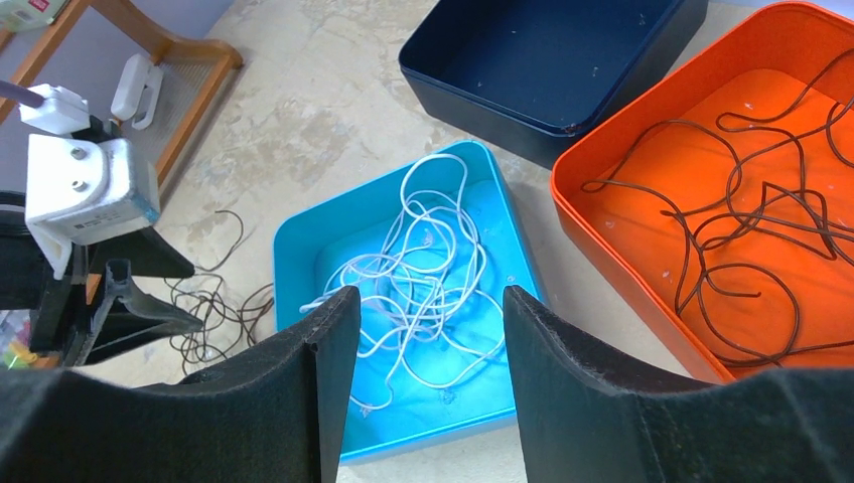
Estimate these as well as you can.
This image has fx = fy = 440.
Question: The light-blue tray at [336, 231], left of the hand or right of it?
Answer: Left

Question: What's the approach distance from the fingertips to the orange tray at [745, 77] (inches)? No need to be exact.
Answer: Roughly 8 inches

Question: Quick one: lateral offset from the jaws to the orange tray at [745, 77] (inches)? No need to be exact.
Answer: Right by 9 inches

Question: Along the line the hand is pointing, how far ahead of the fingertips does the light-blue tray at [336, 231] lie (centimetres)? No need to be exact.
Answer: Roughly 17 centimetres

